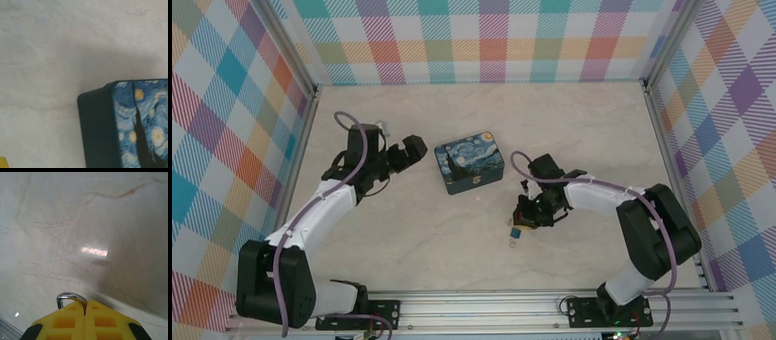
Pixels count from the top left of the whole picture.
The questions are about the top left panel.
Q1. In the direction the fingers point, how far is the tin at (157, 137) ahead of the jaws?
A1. 0.112 m

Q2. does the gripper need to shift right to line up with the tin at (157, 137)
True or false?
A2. true

